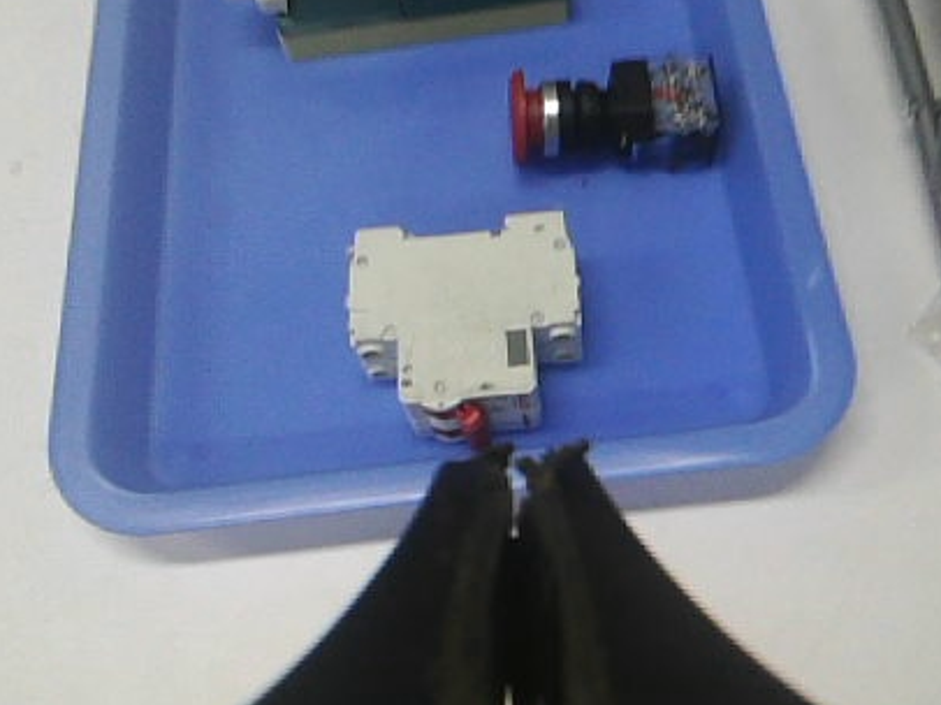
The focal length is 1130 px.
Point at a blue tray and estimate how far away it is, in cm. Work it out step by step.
Location: (216, 402)
Edges: (77, 188), (786, 106)
Apparent size = sqrt((786 - 77)^2 + (188 - 106)^2) = 714 px
Physical size: about 25.9 cm
Depth = focal length * physical size / apparent size = 1130 * 25.9 / 714 = 41.0 cm
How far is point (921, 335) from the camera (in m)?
0.396
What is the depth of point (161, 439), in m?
0.394
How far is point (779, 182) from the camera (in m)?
0.395
